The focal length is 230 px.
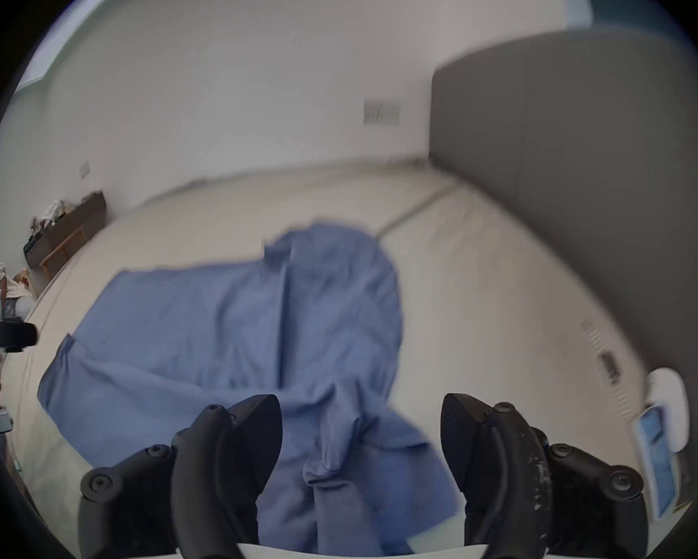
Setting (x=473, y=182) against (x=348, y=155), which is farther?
(x=348, y=155)

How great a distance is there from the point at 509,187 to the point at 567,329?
15.92 inches

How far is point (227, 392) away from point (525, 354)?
0.339 m

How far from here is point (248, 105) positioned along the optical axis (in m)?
0.916

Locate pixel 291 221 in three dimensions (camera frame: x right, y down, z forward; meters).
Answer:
(-0.135, -0.136, 0.528)

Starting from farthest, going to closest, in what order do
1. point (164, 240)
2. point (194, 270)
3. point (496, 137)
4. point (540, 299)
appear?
point (164, 240) → point (496, 137) → point (194, 270) → point (540, 299)

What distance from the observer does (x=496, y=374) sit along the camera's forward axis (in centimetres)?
20.4

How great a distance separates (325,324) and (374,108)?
45.41 inches

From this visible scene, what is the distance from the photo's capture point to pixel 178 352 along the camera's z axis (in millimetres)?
244

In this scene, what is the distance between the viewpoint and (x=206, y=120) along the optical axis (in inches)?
36.49

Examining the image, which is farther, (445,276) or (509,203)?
(509,203)

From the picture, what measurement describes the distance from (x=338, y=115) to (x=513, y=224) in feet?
3.168

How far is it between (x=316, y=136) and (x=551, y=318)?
3.995 feet

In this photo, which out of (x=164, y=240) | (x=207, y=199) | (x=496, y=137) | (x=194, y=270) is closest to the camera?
(x=194, y=270)

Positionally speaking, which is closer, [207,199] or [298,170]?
[207,199]

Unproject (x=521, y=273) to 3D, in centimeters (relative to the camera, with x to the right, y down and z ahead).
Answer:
(30.2, -1.6, 33.5)

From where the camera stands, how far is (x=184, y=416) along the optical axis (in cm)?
18.1

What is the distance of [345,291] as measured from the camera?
0.304 metres

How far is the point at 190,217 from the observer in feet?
2.202

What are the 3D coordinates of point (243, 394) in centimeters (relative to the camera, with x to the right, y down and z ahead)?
(-10.7, 11.3, 20.0)

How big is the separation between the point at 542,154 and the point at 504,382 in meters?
0.467

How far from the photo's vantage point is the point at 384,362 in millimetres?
225

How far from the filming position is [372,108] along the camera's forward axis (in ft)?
3.171
